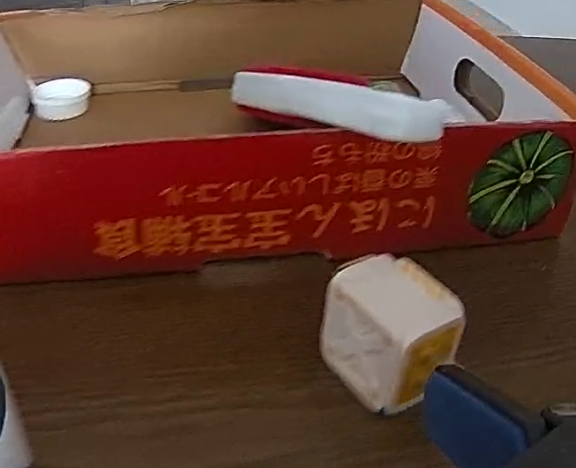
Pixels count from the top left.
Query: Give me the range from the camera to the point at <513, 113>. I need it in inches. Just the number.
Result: 14.5
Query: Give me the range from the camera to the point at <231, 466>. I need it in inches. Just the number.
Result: 8.5
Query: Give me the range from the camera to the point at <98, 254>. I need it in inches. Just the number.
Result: 11.2
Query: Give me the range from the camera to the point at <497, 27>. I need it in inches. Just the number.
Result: 49.5
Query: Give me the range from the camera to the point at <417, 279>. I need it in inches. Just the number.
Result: 9.5
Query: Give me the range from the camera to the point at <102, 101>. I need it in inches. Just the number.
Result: 18.1
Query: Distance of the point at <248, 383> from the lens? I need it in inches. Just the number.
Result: 9.8
